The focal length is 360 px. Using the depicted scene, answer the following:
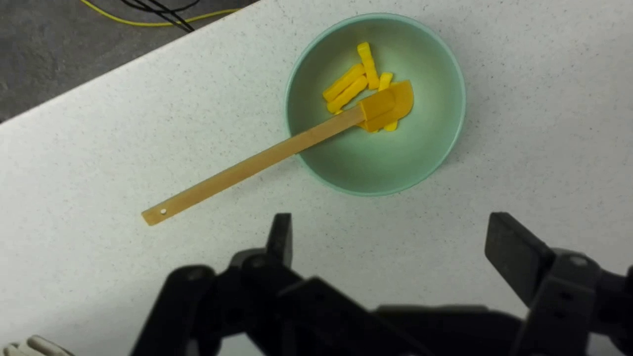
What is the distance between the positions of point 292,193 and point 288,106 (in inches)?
5.48

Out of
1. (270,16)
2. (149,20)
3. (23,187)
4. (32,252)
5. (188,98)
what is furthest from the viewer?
(149,20)

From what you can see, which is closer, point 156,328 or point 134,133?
point 156,328

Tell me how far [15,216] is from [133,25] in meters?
0.991

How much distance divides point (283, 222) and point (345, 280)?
38.0cm

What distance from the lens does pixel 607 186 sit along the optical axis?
0.454 meters

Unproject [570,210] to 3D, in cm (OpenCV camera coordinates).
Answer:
(32.4, 4.1, 46.6)

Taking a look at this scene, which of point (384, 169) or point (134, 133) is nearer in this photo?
point (384, 169)

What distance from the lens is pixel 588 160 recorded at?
0.441 meters

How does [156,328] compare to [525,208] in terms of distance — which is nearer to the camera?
[156,328]

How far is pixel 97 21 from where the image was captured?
4.053 feet

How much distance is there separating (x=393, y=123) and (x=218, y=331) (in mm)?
337

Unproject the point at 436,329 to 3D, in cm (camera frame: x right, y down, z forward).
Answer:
(2.9, 3.7, 8.9)

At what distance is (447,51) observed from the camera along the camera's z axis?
0.329 m

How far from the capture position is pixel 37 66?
1.274 m

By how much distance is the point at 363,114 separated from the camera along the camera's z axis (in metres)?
0.374

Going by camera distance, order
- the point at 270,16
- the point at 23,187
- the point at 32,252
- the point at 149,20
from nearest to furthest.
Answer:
the point at 270,16 → the point at 23,187 → the point at 32,252 → the point at 149,20

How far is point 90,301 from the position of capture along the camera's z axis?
20.21 inches

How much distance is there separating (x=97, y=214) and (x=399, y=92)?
1.316 ft

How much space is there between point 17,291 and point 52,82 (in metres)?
1.067

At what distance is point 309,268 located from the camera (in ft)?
1.625

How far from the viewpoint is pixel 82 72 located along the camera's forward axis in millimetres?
1279

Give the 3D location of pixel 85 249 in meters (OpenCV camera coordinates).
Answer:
(-0.308, 0.095, 0.482)
